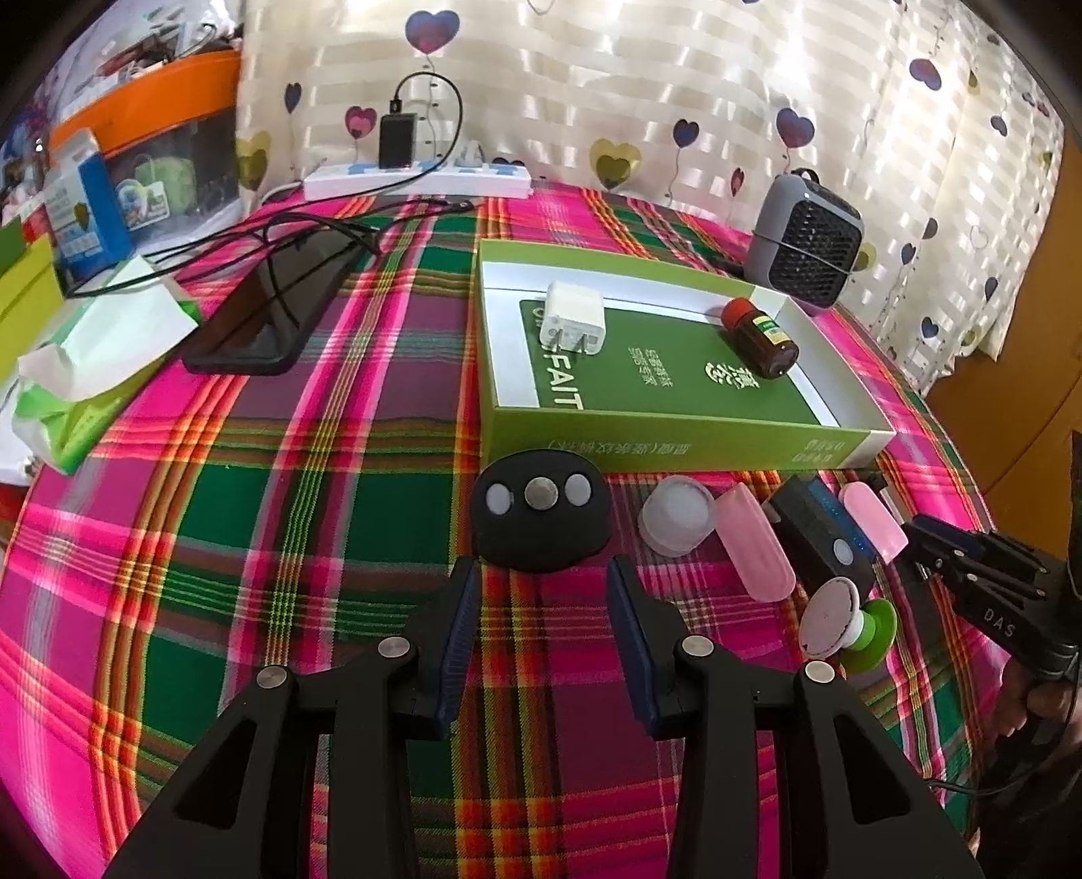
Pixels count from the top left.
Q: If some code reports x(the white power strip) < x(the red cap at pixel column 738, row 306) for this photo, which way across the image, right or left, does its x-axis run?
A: Right.
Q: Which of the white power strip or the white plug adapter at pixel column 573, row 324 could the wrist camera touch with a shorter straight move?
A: The white plug adapter.
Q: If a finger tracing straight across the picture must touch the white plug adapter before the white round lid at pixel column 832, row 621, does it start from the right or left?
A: Left.
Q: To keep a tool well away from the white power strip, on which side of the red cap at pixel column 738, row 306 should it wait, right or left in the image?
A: Right.
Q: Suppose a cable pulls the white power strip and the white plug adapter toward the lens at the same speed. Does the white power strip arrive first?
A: No.
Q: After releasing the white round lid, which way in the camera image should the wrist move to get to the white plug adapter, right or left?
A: Left.
